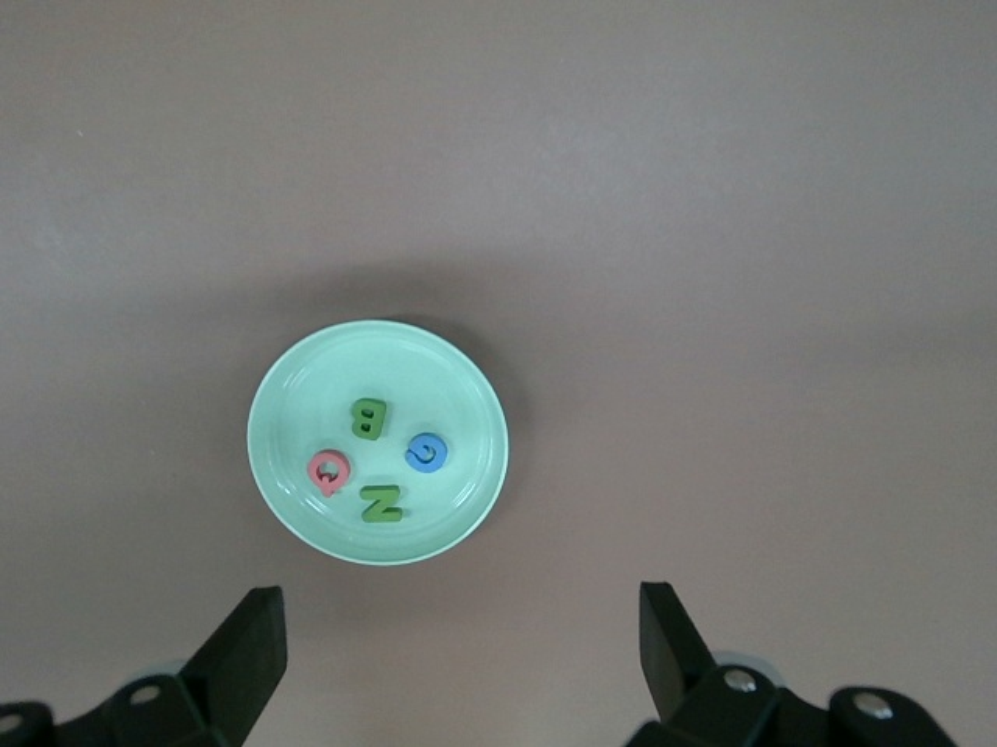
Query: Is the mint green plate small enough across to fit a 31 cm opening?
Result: yep
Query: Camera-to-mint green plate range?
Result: 46.5 cm
